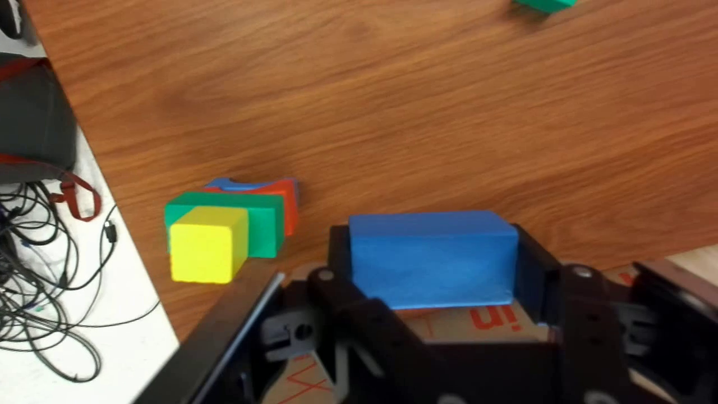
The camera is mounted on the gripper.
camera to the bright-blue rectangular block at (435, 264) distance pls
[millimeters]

148

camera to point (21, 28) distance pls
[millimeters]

996

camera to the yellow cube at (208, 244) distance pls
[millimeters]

201

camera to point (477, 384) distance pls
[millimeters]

82

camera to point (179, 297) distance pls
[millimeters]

346

